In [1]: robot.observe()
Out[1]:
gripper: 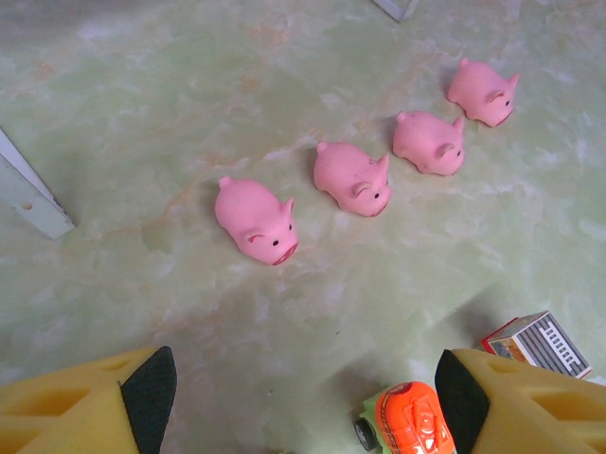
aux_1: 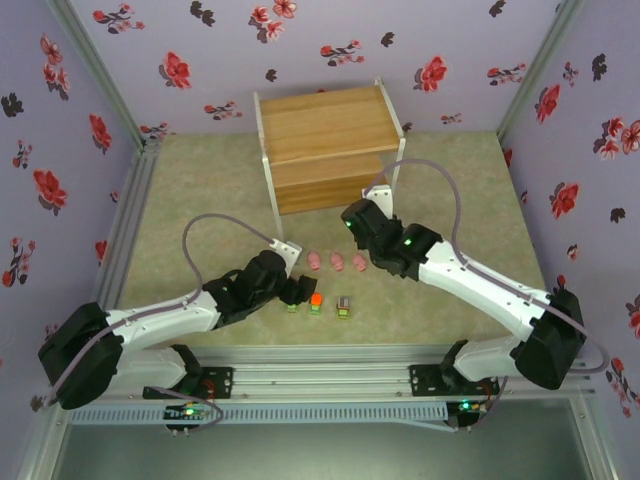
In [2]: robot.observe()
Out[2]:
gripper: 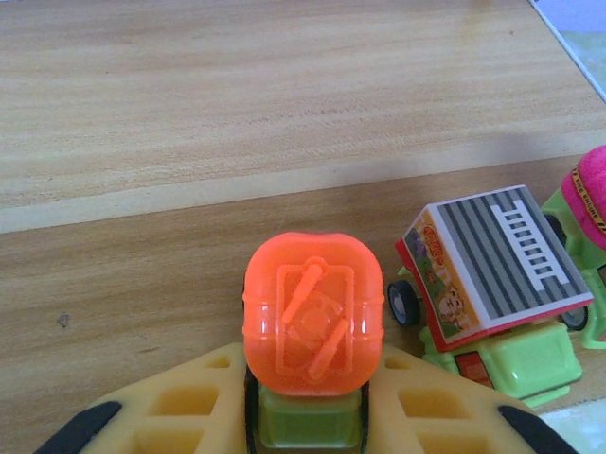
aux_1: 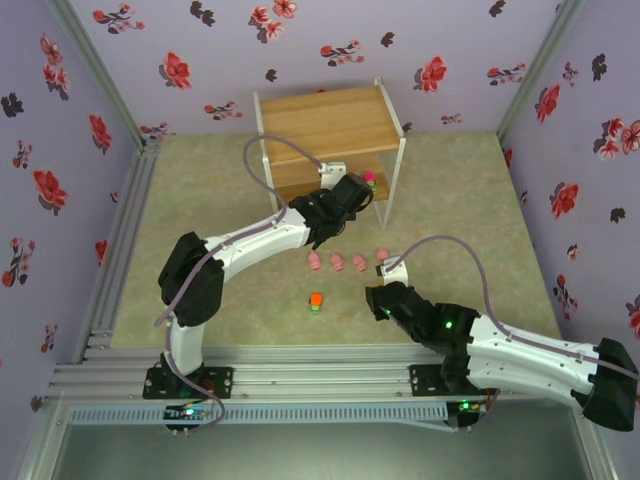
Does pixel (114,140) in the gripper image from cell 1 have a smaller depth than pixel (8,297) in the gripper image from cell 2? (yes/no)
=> no
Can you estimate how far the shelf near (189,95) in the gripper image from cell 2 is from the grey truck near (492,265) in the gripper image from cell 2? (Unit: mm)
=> 121 millimeters
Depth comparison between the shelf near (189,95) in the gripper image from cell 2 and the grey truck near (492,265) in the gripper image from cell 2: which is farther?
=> the shelf
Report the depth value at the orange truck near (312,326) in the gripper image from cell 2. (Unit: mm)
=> 64 millimeters
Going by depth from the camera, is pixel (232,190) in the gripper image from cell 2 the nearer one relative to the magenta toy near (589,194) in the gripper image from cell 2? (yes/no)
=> no
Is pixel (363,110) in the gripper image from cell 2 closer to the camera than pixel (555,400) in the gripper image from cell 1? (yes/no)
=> no
